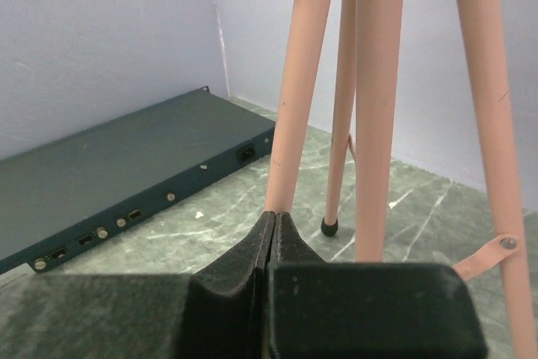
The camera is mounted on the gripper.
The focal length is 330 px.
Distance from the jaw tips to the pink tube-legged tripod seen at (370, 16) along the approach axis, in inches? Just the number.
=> 1.3
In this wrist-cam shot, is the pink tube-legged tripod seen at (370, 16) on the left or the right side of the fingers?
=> right
